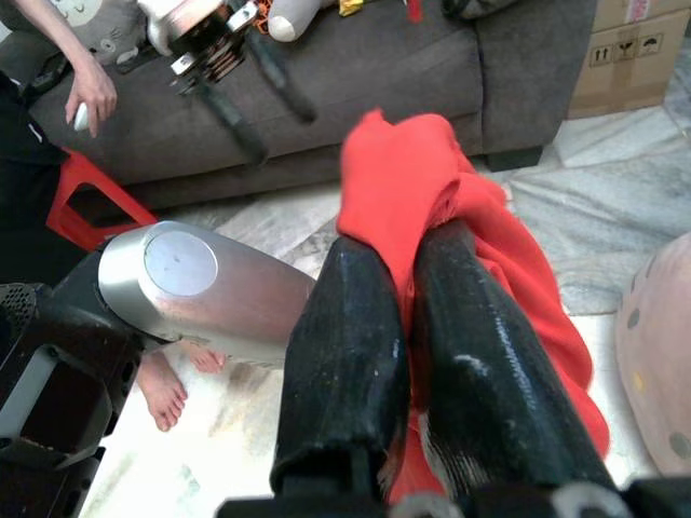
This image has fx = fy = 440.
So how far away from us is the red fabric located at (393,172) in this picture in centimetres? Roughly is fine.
8 centimeters
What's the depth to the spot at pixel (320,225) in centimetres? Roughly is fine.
115 centimeters
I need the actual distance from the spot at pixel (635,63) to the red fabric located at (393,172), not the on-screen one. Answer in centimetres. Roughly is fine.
104 centimeters
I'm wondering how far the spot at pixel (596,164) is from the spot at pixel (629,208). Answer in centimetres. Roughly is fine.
13 centimeters
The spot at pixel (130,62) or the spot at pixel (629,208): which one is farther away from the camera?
the spot at pixel (130,62)
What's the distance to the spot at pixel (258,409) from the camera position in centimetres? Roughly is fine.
94 centimeters
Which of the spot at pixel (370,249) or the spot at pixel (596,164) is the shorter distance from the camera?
the spot at pixel (370,249)
